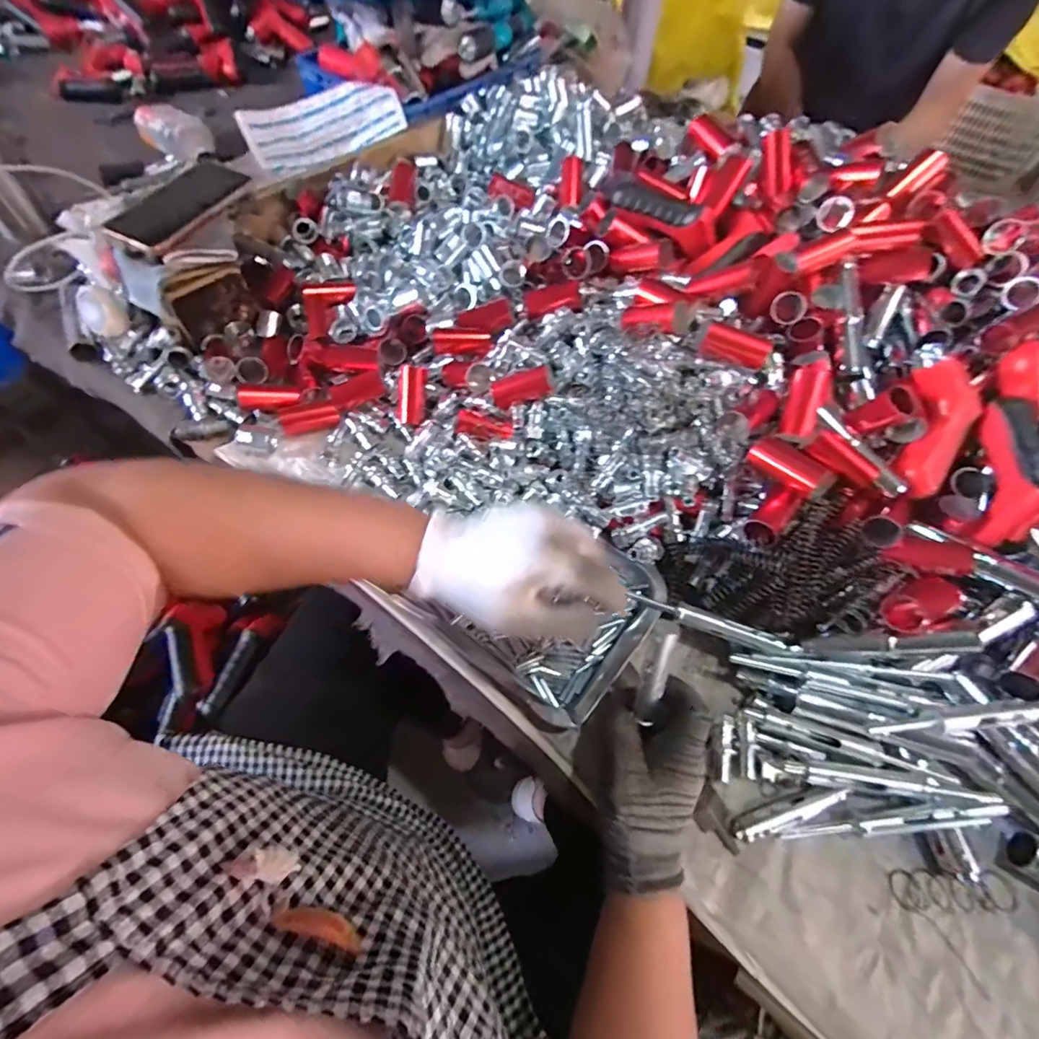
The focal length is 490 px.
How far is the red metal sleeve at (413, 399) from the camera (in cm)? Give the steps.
Edge pixels: (412, 364), (411, 426)
Actual size: about 6.8 cm
Size in pixels = sqrt((412 - 411)^2 + (426 - 364)^2) = 62 px
Distance = focal length * actual size / size in pixels = 490 * 6.8 / 62 = 53.7 cm
